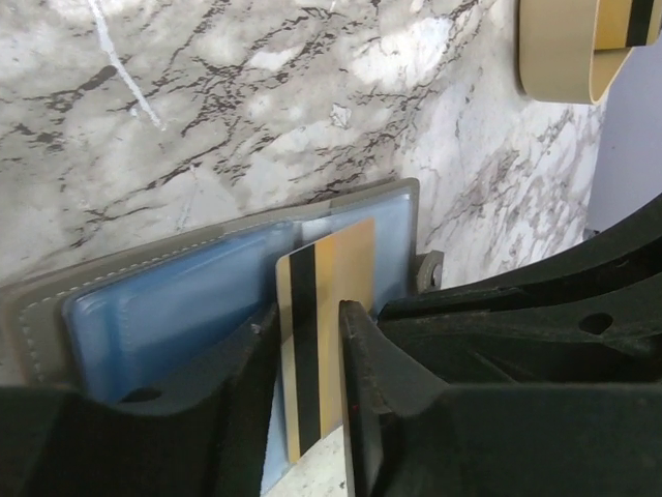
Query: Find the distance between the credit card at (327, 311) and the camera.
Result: 16.2 centimeters
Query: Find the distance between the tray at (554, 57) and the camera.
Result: 25.7 centimeters
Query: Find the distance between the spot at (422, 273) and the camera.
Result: 20.9 centimeters
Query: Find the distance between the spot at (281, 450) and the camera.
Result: 15.9 centimeters
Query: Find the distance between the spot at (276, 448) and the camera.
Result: 15.6 centimeters
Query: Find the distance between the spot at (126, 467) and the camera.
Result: 4.5 centimeters
